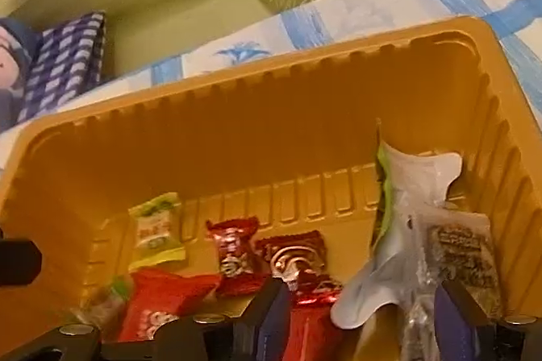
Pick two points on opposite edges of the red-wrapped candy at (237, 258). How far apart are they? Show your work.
Actual span ≈ 3.7 cm
Edges: (232, 219), (243, 294)
Span in pixels = √((243 - 232)² + (294 - 219)²) = 76 px
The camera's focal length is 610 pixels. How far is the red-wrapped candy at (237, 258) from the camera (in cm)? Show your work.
Distance = focal length · actual span / span in pixels = 610 · 3.7 / 76 = 29.7 cm
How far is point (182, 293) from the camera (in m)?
0.268
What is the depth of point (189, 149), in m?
0.326
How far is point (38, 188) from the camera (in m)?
0.309
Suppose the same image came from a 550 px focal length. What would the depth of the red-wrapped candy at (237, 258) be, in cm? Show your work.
Distance = focal length · actual span / span in pixels = 550 · 3.7 / 76 = 26.8 cm
